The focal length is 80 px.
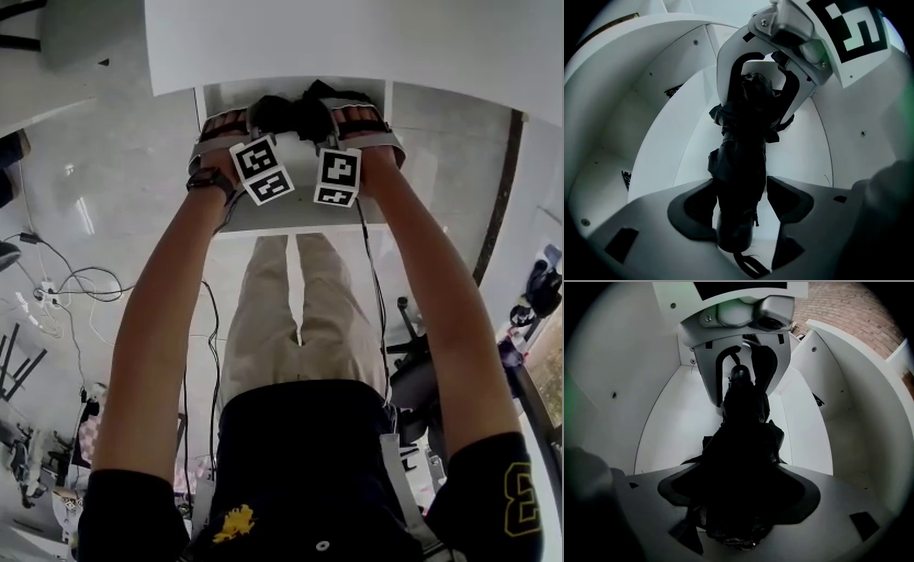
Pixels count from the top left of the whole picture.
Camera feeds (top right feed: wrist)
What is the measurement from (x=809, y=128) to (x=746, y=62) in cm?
19.4

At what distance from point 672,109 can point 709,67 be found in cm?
14.6

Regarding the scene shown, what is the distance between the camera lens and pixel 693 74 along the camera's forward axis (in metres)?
0.203

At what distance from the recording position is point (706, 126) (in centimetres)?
16.9

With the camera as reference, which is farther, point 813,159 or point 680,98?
point 680,98

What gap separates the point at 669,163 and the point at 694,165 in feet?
0.157

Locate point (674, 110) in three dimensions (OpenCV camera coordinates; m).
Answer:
(-0.121, -0.051, 0.125)

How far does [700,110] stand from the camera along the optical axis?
7.17 inches

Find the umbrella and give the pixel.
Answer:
[744,137]

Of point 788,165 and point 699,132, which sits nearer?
point 788,165

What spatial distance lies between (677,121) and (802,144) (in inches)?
8.90

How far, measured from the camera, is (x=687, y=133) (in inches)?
6.08

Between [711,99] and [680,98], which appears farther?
[711,99]

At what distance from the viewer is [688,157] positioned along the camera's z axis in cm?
13.9

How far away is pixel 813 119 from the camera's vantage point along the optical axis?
13.5 cm

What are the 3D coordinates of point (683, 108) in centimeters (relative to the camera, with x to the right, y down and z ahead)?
(-11.3, -6.1, 14.1)

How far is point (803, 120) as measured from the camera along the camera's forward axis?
0.138 m

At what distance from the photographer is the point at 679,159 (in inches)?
5.36
